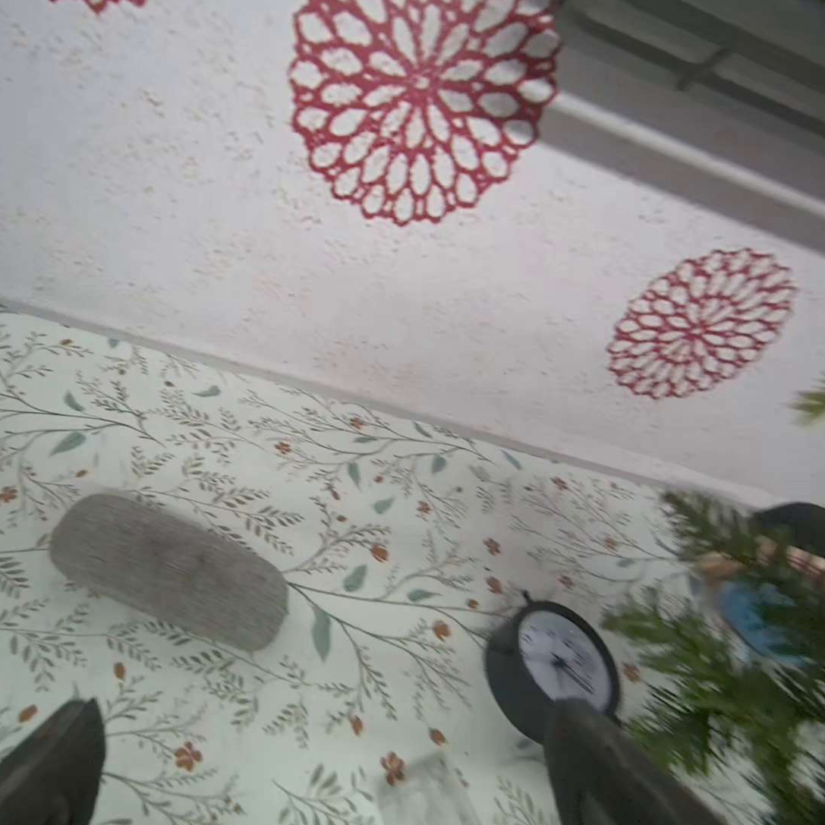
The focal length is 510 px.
Rotate the picture 90 degrees anticlockwise: which edge, bottom or top, is the grey pouch now closer to? Return JSON. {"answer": "bottom"}
Would a gripper entering from the left border of the photo reach the grey pouch sooner than one entering from the right border? Return JSON. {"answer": "yes"}
